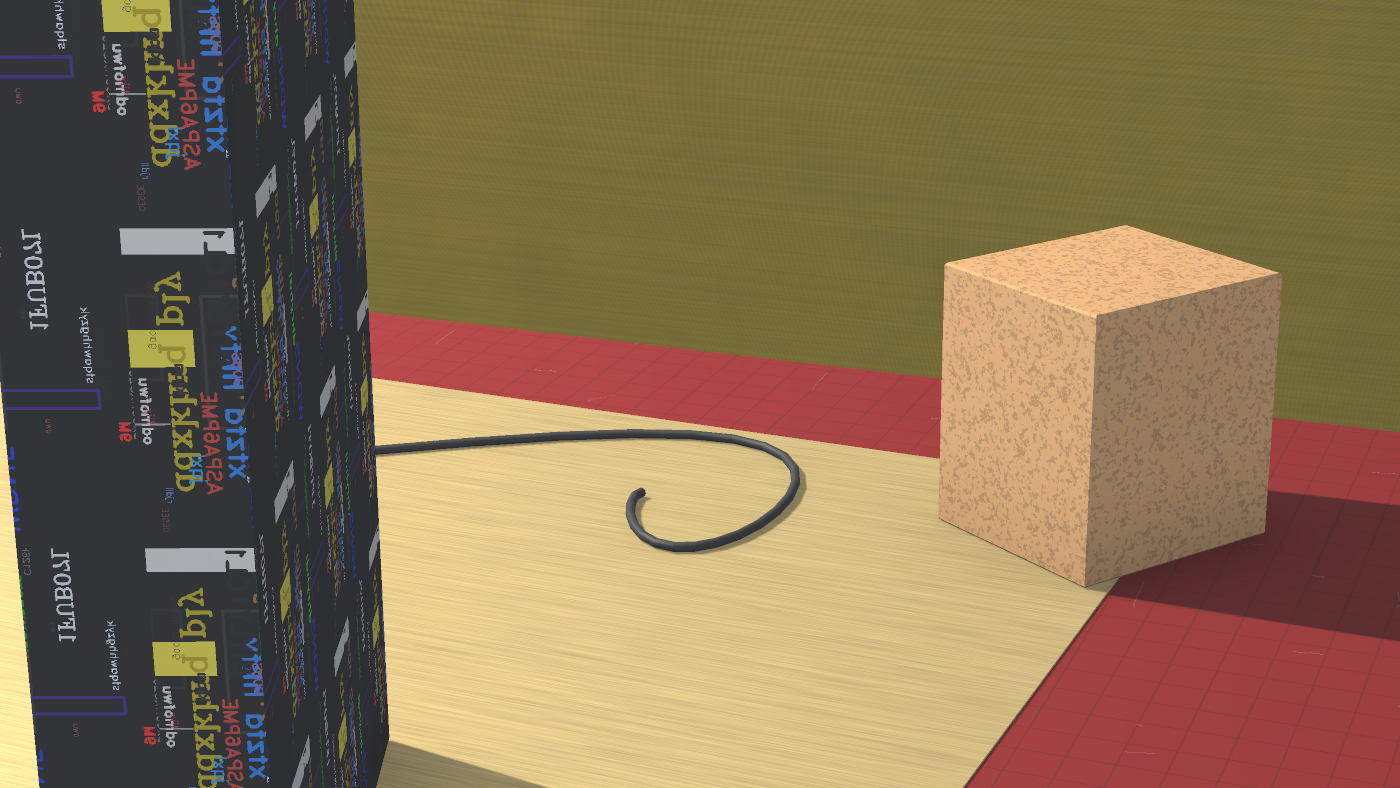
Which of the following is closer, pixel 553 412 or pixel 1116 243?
pixel 1116 243

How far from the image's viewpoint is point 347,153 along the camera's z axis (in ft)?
2.40

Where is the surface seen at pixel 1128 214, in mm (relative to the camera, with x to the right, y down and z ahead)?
(213, -89, 1326)

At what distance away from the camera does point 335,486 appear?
27.91 inches

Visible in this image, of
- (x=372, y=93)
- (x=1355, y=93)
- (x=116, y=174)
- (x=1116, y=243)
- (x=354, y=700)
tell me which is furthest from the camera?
(x=372, y=93)

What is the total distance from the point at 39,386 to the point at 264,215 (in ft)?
0.21

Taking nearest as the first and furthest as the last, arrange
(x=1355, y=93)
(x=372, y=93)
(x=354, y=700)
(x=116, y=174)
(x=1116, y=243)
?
(x=116, y=174) < (x=354, y=700) < (x=1116, y=243) < (x=1355, y=93) < (x=372, y=93)

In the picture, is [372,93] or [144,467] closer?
[144,467]

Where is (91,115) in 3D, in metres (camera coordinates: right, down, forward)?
(-0.127, -0.058, 0.555)

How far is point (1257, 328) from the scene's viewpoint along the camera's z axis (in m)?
0.94

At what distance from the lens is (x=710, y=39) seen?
4.526 ft

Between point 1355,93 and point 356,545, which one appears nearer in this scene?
point 356,545

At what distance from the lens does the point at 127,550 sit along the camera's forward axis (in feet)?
1.93

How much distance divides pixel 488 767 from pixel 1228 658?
0.819 feet

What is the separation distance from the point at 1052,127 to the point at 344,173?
0.66 meters

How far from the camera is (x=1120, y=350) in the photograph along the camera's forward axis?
907 millimetres

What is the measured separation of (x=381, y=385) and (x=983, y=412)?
302mm

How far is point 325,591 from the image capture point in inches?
27.19

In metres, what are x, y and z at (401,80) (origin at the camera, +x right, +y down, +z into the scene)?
(-0.163, -0.171, 1.454)

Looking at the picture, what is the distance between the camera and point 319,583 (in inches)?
26.79

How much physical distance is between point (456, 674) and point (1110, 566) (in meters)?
0.23

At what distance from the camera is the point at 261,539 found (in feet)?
1.96

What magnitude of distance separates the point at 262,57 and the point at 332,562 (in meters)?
0.16
